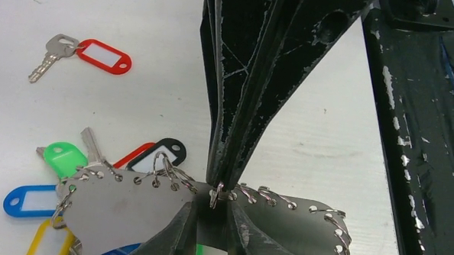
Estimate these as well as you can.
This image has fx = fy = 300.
Toward the green-tagged key, the red tag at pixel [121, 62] must move in the image in this vertical direction: down.
Side of the red tag the gripper is on (as seen in the image): right
Answer: to be horizontally centred in the photo, the green-tagged key moves right.
